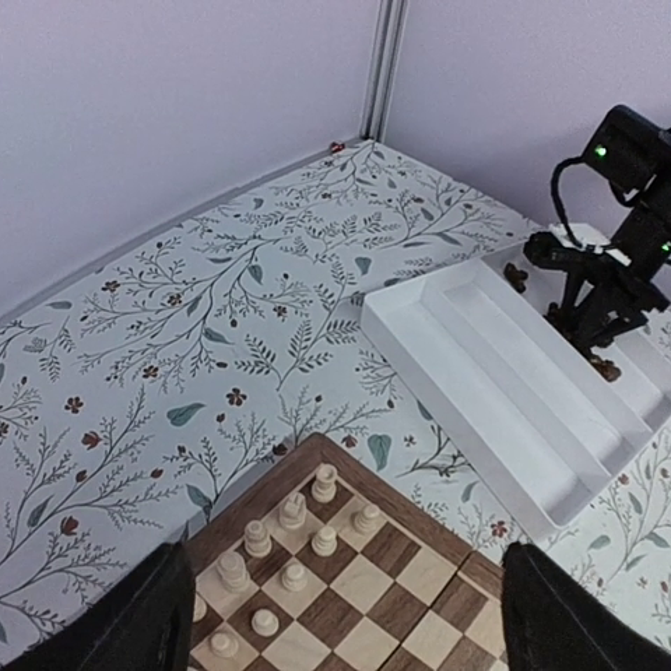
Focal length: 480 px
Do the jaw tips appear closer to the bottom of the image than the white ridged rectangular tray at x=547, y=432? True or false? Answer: true
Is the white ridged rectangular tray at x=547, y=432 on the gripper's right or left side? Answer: right
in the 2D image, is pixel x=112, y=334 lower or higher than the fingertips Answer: higher
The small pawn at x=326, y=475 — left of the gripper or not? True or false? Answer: true
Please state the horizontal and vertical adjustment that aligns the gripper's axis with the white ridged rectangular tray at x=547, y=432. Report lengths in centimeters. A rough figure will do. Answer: right: 18 cm / down: 16 cm
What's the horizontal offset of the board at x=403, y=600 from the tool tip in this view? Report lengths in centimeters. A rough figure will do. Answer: right: 4 cm
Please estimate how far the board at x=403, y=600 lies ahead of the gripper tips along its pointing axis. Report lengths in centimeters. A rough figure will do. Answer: 11 cm
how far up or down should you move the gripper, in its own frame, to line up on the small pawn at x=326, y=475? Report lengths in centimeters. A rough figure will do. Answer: down: 12 cm
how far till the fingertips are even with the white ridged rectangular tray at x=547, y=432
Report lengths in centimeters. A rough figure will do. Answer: 25 cm
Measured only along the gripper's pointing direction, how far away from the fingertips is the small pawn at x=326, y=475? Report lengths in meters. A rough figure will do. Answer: 0.16 m
